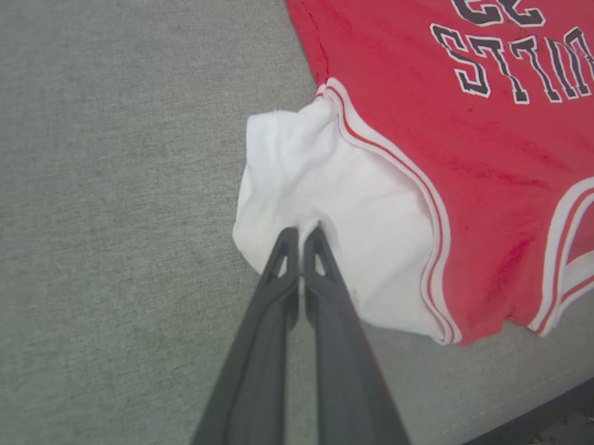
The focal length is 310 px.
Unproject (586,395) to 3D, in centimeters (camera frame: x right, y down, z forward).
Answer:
(38.9, 23.5, 37.0)

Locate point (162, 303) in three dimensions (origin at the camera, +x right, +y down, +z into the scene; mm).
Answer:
(-64, 38, 149)

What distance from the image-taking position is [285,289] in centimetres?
7.7

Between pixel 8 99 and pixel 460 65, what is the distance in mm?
289

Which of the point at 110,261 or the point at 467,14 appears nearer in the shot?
the point at 110,261

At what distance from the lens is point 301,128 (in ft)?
0.55

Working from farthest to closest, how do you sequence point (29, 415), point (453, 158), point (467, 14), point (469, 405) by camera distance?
point (467, 14) → point (453, 158) → point (469, 405) → point (29, 415)

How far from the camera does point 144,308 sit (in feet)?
0.48

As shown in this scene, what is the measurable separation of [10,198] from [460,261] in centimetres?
23.7

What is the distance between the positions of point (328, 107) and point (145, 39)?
12.8cm

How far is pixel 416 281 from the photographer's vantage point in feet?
0.51

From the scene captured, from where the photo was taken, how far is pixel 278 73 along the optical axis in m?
0.19

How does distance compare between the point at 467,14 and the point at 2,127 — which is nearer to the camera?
the point at 2,127

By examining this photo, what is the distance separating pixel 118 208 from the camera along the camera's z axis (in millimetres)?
159

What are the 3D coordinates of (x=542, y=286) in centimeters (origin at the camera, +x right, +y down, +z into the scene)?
(13.8, 3.6, 16.1)

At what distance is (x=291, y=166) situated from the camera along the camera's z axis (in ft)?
0.53

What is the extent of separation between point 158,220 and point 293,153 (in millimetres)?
77

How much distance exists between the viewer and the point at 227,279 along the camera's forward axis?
154 millimetres

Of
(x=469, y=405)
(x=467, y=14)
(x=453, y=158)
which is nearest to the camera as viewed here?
(x=469, y=405)

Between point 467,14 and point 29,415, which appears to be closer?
point 29,415

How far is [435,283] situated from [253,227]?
0.321 feet

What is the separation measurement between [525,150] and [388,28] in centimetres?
13.0

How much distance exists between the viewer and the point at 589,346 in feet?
0.56
